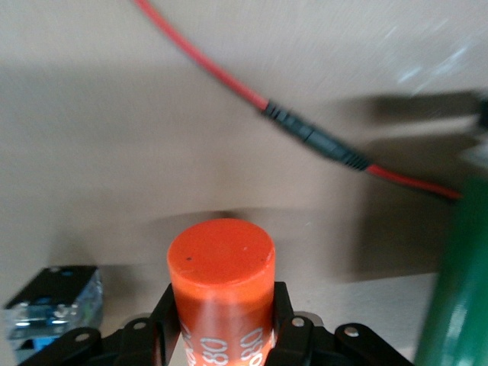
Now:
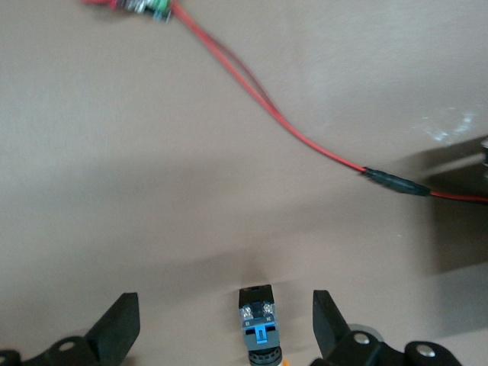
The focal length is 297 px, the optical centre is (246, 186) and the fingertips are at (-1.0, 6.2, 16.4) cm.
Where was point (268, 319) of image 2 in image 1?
[58, 331]
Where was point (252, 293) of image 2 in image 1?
[54, 280]
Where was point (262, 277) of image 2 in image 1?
[85, 254]
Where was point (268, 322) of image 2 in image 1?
[55, 335]
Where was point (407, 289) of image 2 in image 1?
[306, 295]
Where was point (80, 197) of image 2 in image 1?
out of view
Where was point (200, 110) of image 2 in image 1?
out of view
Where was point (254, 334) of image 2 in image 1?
[33, 350]
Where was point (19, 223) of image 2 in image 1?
out of view
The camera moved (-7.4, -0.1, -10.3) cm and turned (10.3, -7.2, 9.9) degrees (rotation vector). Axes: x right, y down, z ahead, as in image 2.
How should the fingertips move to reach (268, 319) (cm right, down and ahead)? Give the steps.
Same point in image 1: (58, 331)
Lens distortion: small
Corrected for the turn = (58, 331) rotated by (-10.3, 7.2, -9.9) degrees = (121, 421)
Shift in x = 121 − 268 = -147 px
Pixels from centre = 121 − 246 = -125 px
Depth = (focal length × move right − pixels from centre × move ahead) ÷ shift = (297 × (-7.4) − (-125) × (-10.3)) ÷ (-147) = (-2197.8 − 1287.5) ÷ (-147) = -3485.3 ÷ (-147) = 23.7 cm
Right of the camera = (x − centre x) × depth ÷ focal length = (268 − 246) × 23.7 ÷ 297 = 1.8 cm
Down from the camera = (y − centre y) × depth ÷ focal length = (319 − 186) × 23.7 ÷ 297 = 10.6 cm
Offset = (right, down, depth) − fingertips = (1.8, 10.6, 23.7) − (-1.0, 6.2, 16.4) = (2.8, 4.4, 7.3) cm
If I closed now, would that point be between the fingertips? no
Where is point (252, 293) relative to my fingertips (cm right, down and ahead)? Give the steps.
Same point in image 1: (54, 280)
Lens distortion: small
Corrected for the turn = (54, 280) rotated by (-10.3, 7.2, -9.9) degrees = (113, 364)
Shift in x = 113 − 252 = -139 px
Pixels from centre = 113 − 246 = -133 px
Depth = (focal length × move right − pixels from centre × move ahead) ÷ shift = (297 × (-7.4) − (-133) × (-10.3)) ÷ (-139) = (-2197.8 − 1369.9) ÷ (-139) = -3567.7 ÷ (-139) = 25.7 cm
Right of the camera ≈ 0.6 cm
Down from the camera ≈ 9.4 cm
Offset = (right, down, depth) − fingertips = (0.6, 9.4, 25.7) − (-1.0, 6.2, 16.4) = (1.6, 3.2, 9.3) cm
If I closed now, would that point be between the fingertips? no
